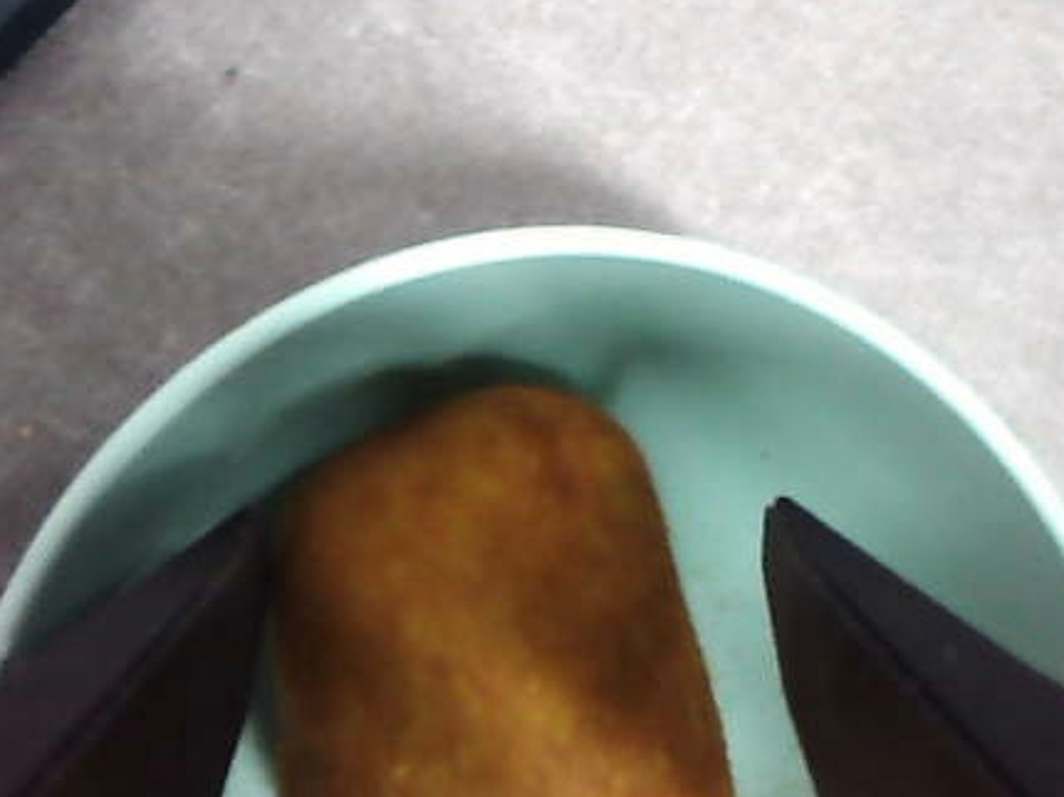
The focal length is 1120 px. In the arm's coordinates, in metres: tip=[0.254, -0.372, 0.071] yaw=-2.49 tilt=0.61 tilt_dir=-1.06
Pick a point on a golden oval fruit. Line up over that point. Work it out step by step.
Golden oval fruit: at (493, 639)
Spot straight below the gripper: (529, 536)
Gap right in the image: about -0.004 m
Gap up in the image: about -0.011 m
Image right, in the arm's axes = (cos(yaw), sin(yaw)) = (cos(-2.49), sin(-2.49)) = (-0.795, -0.606)
Image up, in the arm's axes = (-sin(yaw), cos(yaw)) = (0.606, -0.795)
Move = gap right * image right + gap up * image up = -0.004 * (-0.795, -0.606) + (-0.011) * (0.606, -0.795) = (-0.003, 0.011) m
Goal = tip + move = (0.254, -0.372) + (-0.003, 0.011) = (0.251, -0.361) m
Distance to move = sqrt((-0.003)^2 + 0.011^2) = 0.011 m
Lined up already (within 0.02 m)? 0.011 < 0.02, so yes
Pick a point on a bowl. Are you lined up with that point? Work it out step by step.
Bowl: at (874, 412)
Spot straight below the gripper: (529, 536)
Gap right in the image: about 0.040 m
Gap up in the image: about 0.013 m
Image right, in the arm's axes = (cos(yaw), sin(yaw)) = (cos(-2.49), sin(-2.49)) = (-0.795, -0.606)
Image up, in the arm's axes = (-sin(yaw), cos(yaw)) = (0.606, -0.795)
Move = gap right * image right + gap up * image up = 0.040 * (-0.795, -0.606) + 0.013 * (0.606, -0.795) = (-0.024, -0.035) m
Goal = tip + move = (0.254, -0.372) + (-0.024, -0.035) = (0.230, -0.407) m
Distance to move = sqrt((-0.024)^2 + (-0.035)^2) = 0.042 m
Lined up (within 0.02 m)? 0.042 >= 0.02, so no
